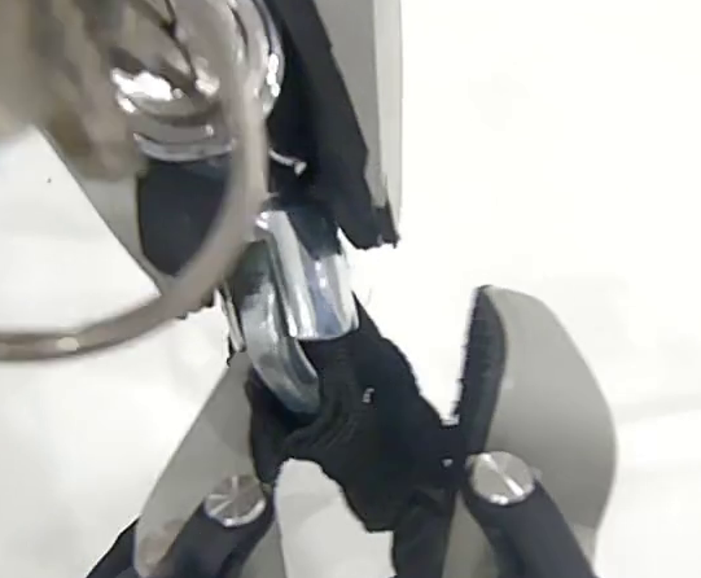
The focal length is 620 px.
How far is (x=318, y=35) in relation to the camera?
2.54 inches

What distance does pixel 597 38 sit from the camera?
0.392m

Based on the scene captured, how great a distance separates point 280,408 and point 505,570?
0.178ft

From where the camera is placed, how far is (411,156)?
36.3cm

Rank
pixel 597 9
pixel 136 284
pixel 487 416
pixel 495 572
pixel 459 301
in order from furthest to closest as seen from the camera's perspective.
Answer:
1. pixel 597 9
2. pixel 136 284
3. pixel 459 301
4. pixel 487 416
5. pixel 495 572

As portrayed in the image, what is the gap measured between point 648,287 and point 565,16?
0.717 ft

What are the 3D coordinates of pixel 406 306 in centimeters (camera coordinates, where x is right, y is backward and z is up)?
(2.4, -30.2, -1.0)

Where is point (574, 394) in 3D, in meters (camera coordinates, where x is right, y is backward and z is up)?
(0.037, -0.103, -0.018)

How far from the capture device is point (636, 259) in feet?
0.958

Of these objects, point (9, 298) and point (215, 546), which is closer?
point (215, 546)

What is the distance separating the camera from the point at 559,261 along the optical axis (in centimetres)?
30.0

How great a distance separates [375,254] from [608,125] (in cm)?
15.2

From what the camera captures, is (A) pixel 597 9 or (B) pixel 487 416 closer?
(B) pixel 487 416

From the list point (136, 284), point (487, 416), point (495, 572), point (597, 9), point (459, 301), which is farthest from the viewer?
point (597, 9)

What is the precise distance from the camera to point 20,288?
363 mm

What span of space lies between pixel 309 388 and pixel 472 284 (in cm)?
20.3

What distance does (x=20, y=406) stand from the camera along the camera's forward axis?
0.315 metres

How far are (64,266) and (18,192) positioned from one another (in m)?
0.085

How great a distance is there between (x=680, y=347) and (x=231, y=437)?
0.226 meters

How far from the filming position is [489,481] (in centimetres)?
8.7

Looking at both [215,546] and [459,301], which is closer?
[215,546]

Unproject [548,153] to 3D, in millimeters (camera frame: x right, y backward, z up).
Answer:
(106, -343, 73)

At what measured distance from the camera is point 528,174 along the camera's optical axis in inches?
13.29
